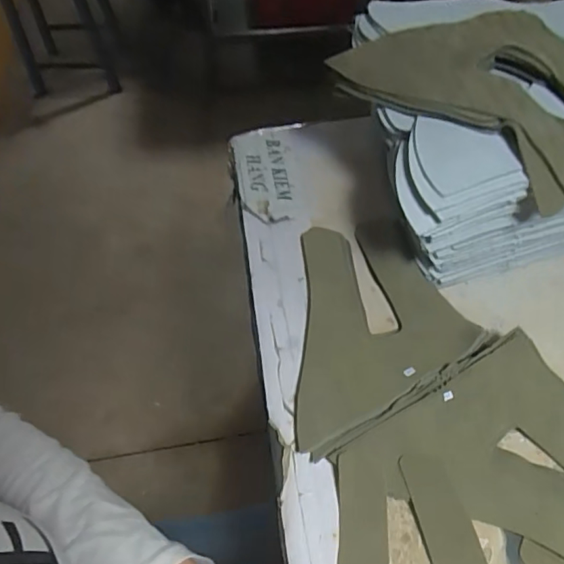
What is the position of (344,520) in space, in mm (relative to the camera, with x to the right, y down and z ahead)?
(37, 145, 291)

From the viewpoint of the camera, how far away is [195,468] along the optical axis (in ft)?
3.909

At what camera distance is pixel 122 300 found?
5.794 ft

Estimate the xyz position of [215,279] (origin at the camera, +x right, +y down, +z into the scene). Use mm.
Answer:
(-182, 13, 1607)

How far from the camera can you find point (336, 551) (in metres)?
0.280

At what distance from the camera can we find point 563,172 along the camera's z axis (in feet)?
1.051

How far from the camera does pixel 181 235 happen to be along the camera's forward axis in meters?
1.745

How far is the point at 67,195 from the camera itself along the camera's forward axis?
2056mm

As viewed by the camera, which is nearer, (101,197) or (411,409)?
(411,409)

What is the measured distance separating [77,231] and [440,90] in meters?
1.808

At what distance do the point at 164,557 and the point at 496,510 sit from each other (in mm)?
198

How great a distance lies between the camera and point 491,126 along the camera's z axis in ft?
1.094

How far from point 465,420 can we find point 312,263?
0.583 ft

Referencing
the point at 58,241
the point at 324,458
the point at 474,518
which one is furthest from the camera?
the point at 58,241

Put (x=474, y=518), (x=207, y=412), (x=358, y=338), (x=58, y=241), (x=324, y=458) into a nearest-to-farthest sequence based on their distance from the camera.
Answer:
(x=474, y=518) < (x=324, y=458) < (x=358, y=338) < (x=207, y=412) < (x=58, y=241)

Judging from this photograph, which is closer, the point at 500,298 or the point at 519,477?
the point at 519,477

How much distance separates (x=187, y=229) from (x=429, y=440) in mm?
1521

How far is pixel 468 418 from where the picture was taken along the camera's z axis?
12.39 inches

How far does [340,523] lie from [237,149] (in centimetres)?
36.2

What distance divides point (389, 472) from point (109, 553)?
0.557 feet

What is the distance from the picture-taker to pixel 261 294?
0.418 meters

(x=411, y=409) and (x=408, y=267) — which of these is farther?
(x=408, y=267)

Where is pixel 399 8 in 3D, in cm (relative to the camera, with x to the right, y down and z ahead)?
(9.8, -20.8, 46.2)
